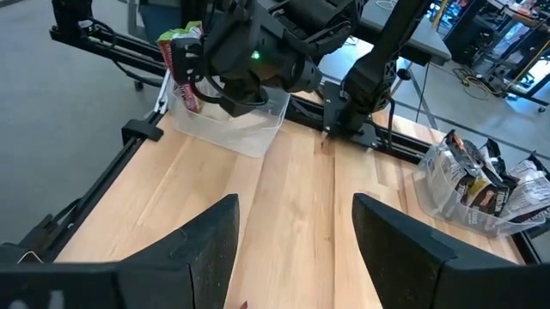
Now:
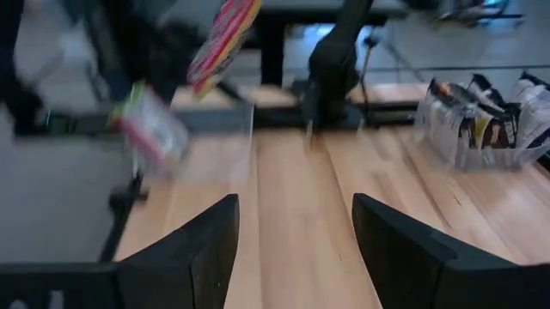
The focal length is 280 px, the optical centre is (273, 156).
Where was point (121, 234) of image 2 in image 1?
[127, 160]
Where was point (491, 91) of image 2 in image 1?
[497, 160]
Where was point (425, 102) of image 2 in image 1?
[438, 148]
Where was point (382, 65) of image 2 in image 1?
[405, 101]
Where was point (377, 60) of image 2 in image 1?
[403, 94]
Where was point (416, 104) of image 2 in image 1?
[428, 146]
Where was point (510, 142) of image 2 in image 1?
[496, 210]
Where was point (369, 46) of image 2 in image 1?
[401, 78]
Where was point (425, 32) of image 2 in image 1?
[455, 84]
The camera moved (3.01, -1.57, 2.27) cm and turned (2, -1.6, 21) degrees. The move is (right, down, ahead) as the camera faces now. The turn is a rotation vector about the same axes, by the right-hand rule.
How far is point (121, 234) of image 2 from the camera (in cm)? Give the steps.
In image 1: (127, 160)
Lens distortion: small
With the camera's turn undone = (127, 160) rotated by (-2, 1.6, -21) degrees = (149, 220)
Disparity in x = 149 - 121 = 28 px
Pixels from centre = 149 - 273 = -124 px
Depth = (focal length · move right - pixels from centre · move ahead) / disparity = (280 · 3.01 - (-124) · 2.27) / 28 = (842.8 - (-281.48)) / 28 = 1124.28 / 28 = 40.2 cm
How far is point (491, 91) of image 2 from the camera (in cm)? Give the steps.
In image 1: (497, 160)
Lens distortion: small
With the camera's turn undone = (497, 160) rotated by (-2, 1.6, -21) degrees = (497, 86)
Disparity in x = 497 - 491 = 6 px, too small to triangulate
Depth by eye ≈ 46.6 cm
